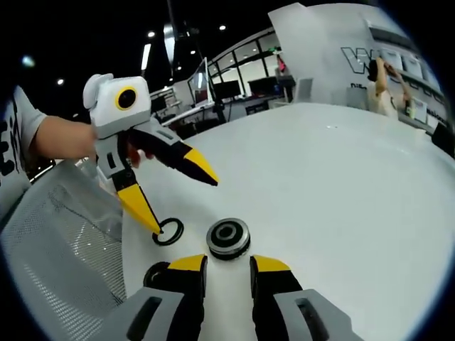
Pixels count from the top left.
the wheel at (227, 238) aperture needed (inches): 1.6
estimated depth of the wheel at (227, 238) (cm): 12.9
